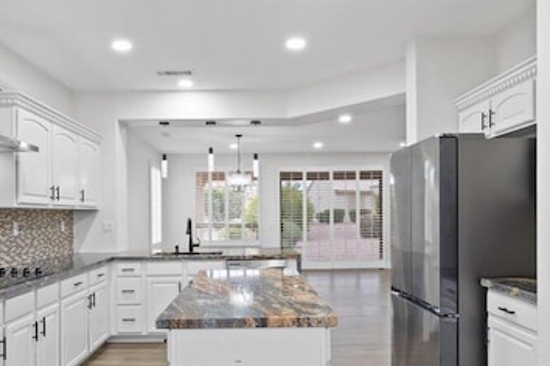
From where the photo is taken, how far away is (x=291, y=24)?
12.5 feet

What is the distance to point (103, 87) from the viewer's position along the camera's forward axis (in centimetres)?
544

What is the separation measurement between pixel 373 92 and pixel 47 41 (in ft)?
10.1

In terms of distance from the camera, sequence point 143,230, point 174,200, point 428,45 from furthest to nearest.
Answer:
point 174,200
point 143,230
point 428,45

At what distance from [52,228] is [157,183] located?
477cm

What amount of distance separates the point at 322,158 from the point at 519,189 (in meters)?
8.22

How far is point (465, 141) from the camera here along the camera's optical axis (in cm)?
311

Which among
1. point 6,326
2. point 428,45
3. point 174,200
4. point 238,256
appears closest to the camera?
point 6,326

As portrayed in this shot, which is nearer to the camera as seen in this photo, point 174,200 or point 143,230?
point 143,230

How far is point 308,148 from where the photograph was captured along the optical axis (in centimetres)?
1045

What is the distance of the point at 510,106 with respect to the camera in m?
3.30

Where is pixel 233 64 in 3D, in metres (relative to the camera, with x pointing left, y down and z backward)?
(0.42, -1.15, -4.77)

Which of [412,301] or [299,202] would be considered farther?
[299,202]

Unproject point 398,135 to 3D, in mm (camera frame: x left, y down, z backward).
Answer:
(-2203, -837, -8977)

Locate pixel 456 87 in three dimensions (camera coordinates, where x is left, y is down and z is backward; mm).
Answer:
(-1505, -792, -4229)

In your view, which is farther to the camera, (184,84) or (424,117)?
(184,84)

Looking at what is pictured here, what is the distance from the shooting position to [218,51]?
4398mm

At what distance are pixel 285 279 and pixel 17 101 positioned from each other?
96.0 inches

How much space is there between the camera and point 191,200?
11.1 meters

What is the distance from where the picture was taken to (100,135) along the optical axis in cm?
545

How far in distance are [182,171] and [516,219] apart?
8.78 meters

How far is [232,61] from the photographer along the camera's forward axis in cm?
467

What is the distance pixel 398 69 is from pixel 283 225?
674 cm
